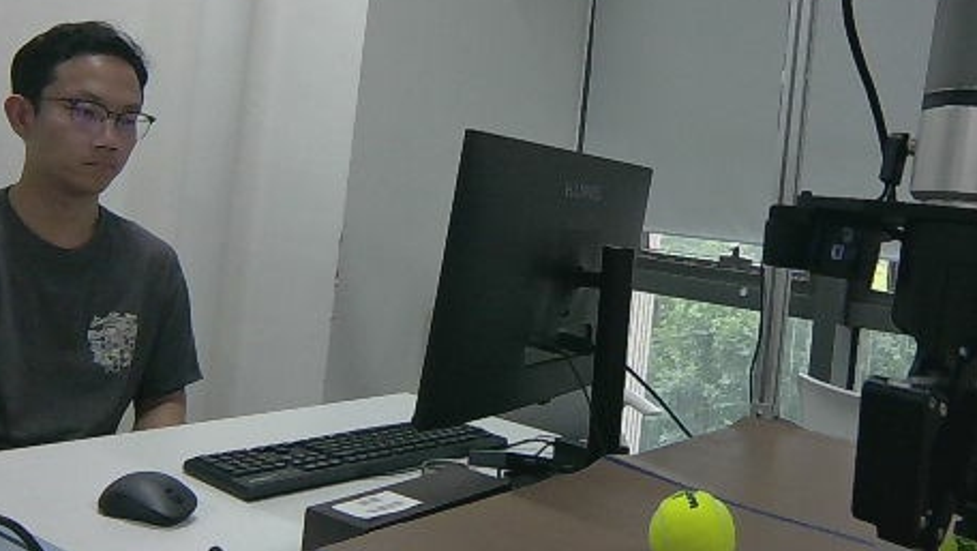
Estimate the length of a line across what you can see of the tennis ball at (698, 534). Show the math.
True size ≈ 6.6 cm
Opposite edges: (650, 534), (735, 534)
Size in the image = 735 − 650 = 85 px
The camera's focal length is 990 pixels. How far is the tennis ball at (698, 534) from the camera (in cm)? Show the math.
Depth = focal length × true size ÷ size in the image = 990 × 6.6 ÷ 85 = 76.9 cm
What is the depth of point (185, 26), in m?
2.613
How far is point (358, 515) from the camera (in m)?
0.936
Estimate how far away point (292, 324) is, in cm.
237.6
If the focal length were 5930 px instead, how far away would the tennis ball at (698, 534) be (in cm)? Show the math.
Depth = focal length × true size ÷ size in the image = 5930 × 6.6 ÷ 85 = 460.4 cm
